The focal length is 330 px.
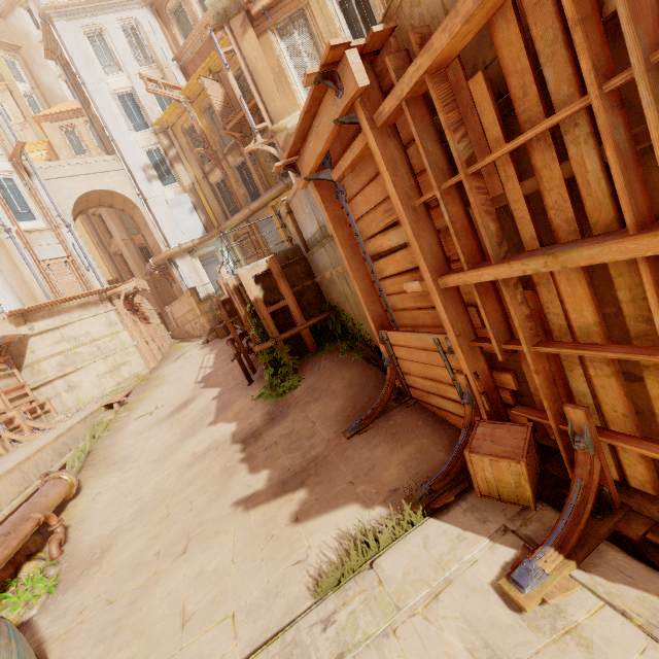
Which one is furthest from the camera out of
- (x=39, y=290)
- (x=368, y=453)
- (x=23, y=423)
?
(x=39, y=290)

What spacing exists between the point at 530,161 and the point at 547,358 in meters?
1.83

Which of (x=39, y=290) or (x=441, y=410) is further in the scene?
(x=39, y=290)

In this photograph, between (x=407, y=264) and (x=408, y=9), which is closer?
(x=408, y=9)

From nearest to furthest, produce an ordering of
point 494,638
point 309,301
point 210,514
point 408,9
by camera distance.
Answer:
point 494,638, point 408,9, point 210,514, point 309,301

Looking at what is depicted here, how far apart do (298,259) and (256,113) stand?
14.4 meters

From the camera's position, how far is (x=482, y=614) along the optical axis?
9.24 feet

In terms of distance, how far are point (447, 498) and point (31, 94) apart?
57.1 meters

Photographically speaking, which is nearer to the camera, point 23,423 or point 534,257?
point 534,257

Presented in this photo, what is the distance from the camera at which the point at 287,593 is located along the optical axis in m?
3.61

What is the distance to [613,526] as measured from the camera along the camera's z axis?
2.96 meters

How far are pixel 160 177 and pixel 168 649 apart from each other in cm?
2619

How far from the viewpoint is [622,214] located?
2240mm

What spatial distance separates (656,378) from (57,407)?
65.0 ft

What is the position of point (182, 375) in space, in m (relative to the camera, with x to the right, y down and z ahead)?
(-6.65, 2.08, 14.94)

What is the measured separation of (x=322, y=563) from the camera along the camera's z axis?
12.2 ft

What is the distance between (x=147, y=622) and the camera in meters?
3.99

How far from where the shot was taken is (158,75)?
22.7 metres

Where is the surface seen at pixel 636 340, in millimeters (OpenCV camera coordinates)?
(2328, 82, 2496)

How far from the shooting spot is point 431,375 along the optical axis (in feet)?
15.9

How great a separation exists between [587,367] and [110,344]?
1994cm

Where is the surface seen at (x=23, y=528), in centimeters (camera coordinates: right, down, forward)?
(-538, 350, 579)

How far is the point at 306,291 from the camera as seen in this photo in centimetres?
884
